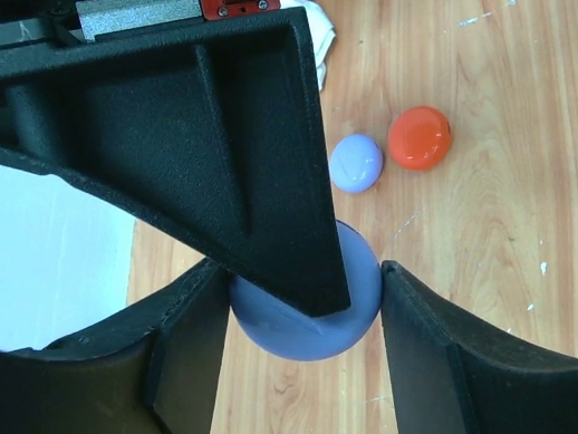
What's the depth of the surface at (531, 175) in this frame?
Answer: approximately 27.6cm
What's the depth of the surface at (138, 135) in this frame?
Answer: approximately 10.2cm
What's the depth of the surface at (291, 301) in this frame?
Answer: approximately 12.1cm
